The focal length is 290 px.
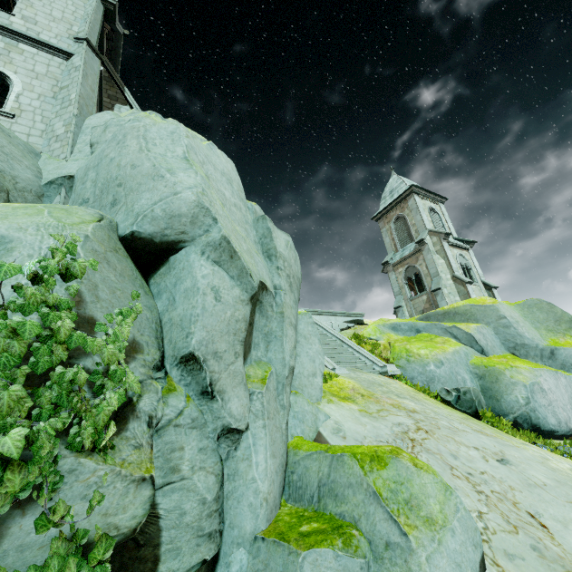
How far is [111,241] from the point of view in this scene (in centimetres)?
388

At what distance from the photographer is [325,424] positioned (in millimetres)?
6083

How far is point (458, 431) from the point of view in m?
6.90

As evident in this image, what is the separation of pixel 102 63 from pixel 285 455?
73.0 ft

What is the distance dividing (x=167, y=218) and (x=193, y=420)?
9.24 ft

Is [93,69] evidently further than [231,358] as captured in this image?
Yes

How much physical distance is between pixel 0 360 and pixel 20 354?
105 millimetres

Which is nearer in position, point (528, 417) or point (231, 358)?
point (231, 358)

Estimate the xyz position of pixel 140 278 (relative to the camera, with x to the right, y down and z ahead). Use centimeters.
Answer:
(-214, -11, 424)

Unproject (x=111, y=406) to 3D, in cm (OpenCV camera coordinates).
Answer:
(-150, 104, 250)

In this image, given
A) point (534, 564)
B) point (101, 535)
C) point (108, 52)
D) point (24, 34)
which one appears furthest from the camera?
point (108, 52)

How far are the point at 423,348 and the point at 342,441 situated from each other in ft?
32.2

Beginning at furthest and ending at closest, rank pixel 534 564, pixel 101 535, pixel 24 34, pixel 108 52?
1. pixel 108 52
2. pixel 24 34
3. pixel 534 564
4. pixel 101 535

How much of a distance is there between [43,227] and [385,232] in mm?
31853

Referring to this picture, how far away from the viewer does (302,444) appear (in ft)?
16.8

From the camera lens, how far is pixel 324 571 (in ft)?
10.9

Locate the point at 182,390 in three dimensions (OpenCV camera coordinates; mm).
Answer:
(-1393, 1403, 3915)

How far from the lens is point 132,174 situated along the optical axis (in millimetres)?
4588

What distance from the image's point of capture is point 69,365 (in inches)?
101

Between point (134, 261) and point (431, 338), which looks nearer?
point (134, 261)

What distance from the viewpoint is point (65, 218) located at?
3.42 meters

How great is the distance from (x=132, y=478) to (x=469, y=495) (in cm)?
523

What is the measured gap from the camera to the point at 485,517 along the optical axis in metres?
4.40
